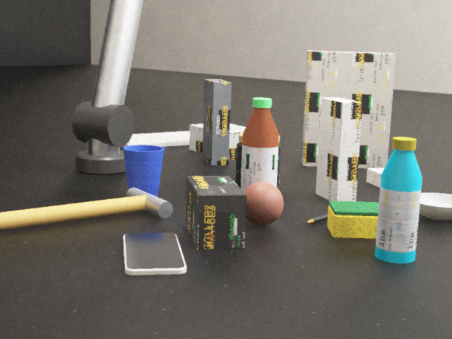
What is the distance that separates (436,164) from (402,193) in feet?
2.551

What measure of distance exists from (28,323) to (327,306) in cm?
31.5

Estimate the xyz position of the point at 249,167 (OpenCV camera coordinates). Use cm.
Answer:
(3.8, -0.4, 112.5)

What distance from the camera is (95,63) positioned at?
5.302 meters

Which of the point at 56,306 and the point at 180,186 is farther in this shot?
the point at 180,186

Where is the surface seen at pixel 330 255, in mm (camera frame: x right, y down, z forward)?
(141, 115, 946)

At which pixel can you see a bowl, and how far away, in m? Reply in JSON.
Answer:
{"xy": [435, 210], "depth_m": 1.118}

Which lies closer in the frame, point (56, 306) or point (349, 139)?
point (56, 306)

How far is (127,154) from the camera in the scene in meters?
1.196

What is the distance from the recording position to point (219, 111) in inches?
59.80

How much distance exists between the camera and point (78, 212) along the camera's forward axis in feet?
3.488

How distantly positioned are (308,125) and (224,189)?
0.615 metres

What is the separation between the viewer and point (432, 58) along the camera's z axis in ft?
12.139

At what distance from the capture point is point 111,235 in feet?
3.292

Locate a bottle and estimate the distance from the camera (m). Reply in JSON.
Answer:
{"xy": [260, 146], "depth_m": 1.113}

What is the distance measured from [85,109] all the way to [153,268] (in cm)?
65.0

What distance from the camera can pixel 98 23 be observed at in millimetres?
5224

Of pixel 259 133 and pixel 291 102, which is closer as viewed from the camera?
pixel 259 133

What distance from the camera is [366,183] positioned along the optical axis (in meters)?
1.410
